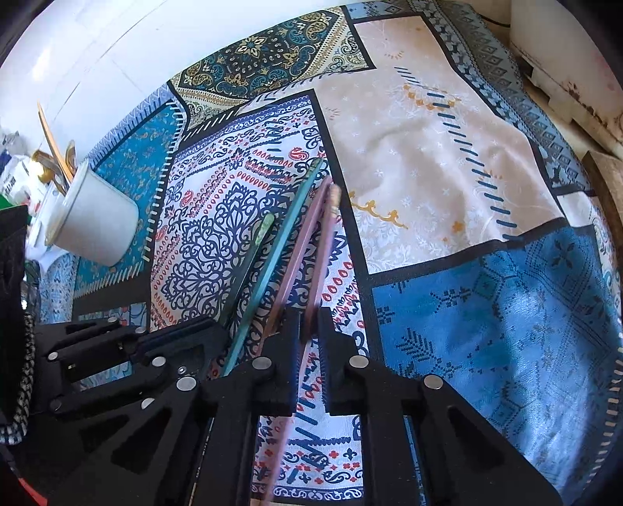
pixel (267, 447) to pixel (479, 361) straight line (millimeters)	130
deeper of pixel (324, 357) and pixel (301, 160)	pixel (301, 160)
pixel (407, 265) z-depth (millimeters)	122
d(pixel (358, 300), pixel (407, 265)) (millimeters)	33
pixel (218, 141) observed depth (millimeters)	210
pixel (358, 300) depth estimate (millimeters)	124
pixel (479, 361) observed depth (millimeters)	92
